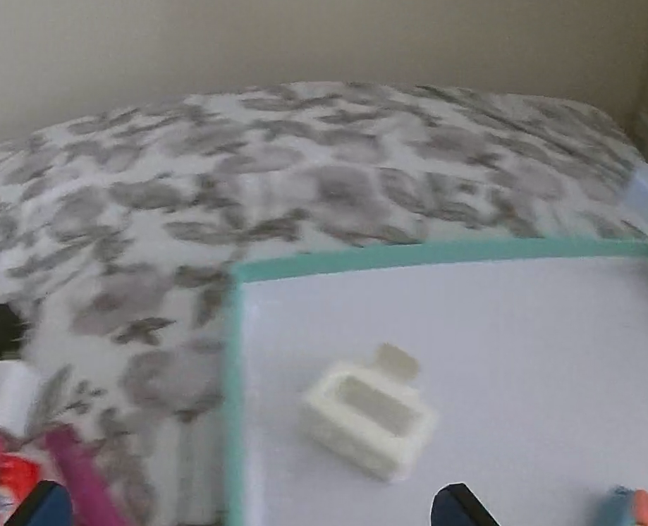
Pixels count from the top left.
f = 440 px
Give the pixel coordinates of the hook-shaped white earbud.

not visible

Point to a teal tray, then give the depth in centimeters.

(234, 425), 16.8 centimetres

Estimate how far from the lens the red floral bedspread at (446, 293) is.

no red floral bedspread visible

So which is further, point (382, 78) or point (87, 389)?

point (382, 78)

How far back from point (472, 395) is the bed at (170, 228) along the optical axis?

9.2 centimetres

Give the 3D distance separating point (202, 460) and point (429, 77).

46.2 centimetres

